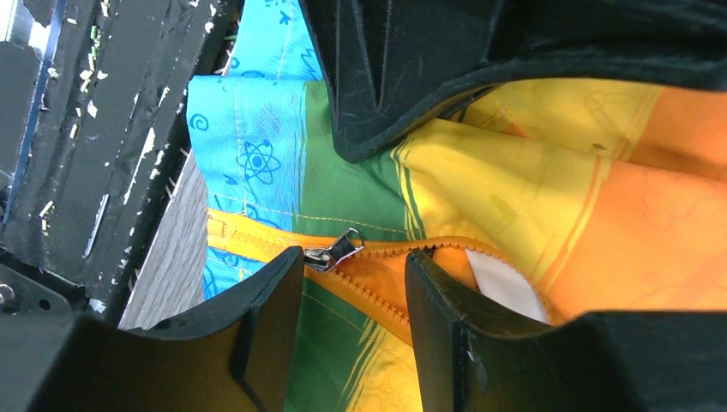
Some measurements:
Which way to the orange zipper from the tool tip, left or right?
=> left
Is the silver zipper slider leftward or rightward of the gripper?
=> left
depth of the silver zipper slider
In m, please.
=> 0.151 m
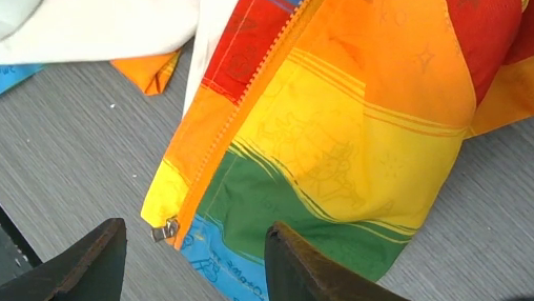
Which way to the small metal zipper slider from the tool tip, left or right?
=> left
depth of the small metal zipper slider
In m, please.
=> 0.302 m
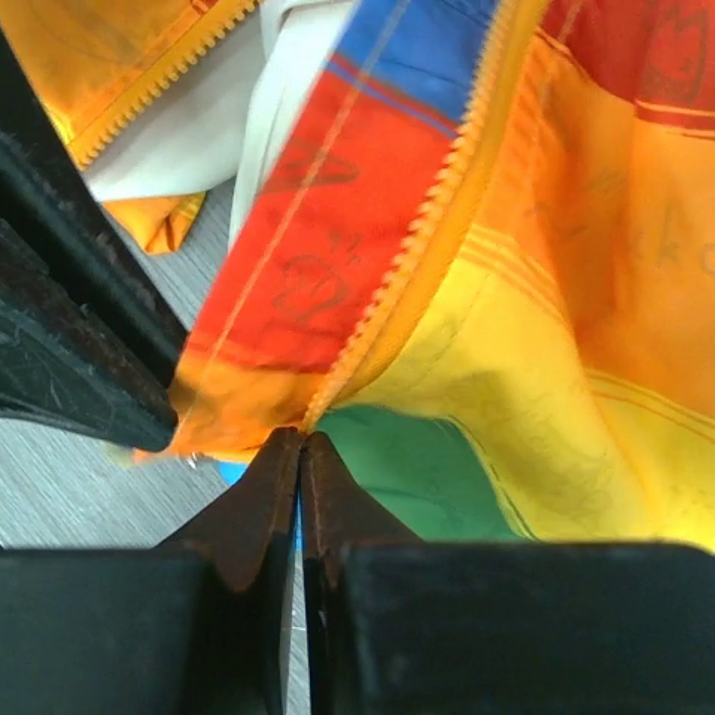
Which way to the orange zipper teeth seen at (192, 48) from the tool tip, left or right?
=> left
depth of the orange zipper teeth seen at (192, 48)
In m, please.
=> 0.172 m
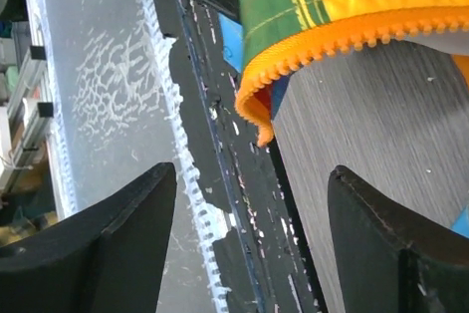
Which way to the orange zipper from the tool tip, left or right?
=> right
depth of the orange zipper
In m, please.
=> 0.116 m
